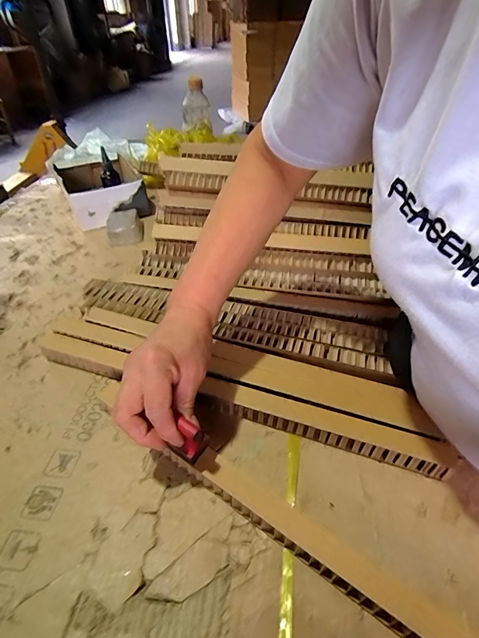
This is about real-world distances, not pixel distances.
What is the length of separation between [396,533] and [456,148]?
1.023ft

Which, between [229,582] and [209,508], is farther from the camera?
[209,508]

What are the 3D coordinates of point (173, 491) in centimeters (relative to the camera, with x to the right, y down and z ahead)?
(-6.5, 16.8, 34.0)

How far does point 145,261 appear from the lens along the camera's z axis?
594 mm

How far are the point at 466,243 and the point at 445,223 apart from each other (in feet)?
0.058

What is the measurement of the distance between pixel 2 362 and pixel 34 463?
0.569 feet

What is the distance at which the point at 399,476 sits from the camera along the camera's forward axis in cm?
35.1

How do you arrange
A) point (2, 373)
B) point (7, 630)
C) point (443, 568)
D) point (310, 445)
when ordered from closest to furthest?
point (7, 630) < point (443, 568) < point (310, 445) < point (2, 373)

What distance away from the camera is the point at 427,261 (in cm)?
22.2

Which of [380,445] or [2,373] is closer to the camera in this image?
[380,445]

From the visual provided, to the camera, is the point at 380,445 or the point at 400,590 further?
the point at 380,445

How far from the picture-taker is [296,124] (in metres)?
0.314

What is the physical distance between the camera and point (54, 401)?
41.7 centimetres

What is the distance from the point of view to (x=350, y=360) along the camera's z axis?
435 mm

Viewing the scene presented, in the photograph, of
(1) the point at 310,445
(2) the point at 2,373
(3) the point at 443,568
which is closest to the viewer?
(3) the point at 443,568

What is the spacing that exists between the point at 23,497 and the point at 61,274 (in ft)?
1.292

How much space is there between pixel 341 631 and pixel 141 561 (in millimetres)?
168

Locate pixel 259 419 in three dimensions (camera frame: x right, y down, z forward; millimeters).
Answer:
(22, 113, 389)

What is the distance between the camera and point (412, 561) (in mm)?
296

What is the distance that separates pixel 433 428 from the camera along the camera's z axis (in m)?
0.370

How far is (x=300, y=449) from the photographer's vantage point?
370mm

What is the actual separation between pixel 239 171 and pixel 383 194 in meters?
0.181

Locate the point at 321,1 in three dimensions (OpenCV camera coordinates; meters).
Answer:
(0.059, -0.228, 0.249)
